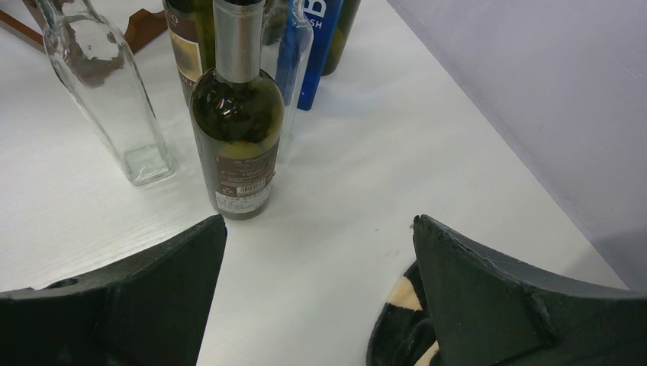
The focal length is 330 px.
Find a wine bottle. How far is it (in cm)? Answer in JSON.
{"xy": [236, 99], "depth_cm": 23.1}
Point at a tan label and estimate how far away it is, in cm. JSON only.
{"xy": [182, 30], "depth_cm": 31.8}
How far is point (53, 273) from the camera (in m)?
0.341
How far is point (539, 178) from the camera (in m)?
0.553
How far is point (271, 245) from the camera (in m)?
0.403
